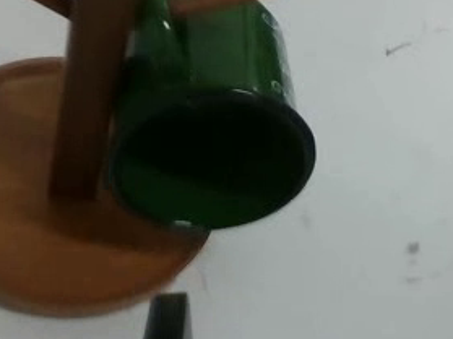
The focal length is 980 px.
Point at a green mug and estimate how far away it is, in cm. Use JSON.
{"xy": [211, 150], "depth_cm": 45.9}
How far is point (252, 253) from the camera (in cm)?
51.6
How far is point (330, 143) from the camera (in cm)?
57.0
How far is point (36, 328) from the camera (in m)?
0.462
